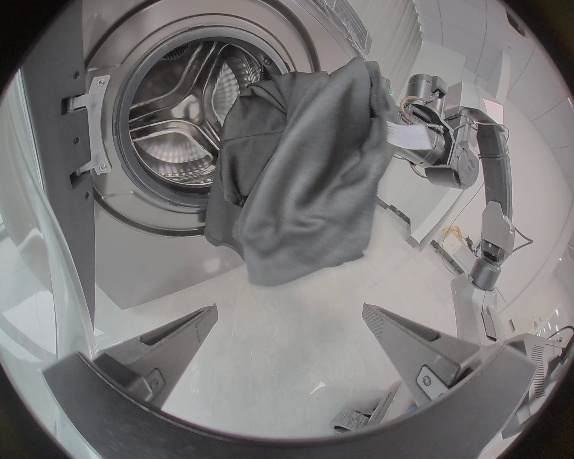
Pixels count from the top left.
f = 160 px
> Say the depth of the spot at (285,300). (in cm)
52.9 cm
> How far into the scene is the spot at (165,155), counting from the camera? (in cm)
38.0 cm
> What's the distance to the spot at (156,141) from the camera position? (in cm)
33.7 cm
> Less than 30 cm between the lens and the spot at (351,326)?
no
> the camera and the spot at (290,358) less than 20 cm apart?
no
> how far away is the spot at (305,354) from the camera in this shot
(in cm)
39.8 cm
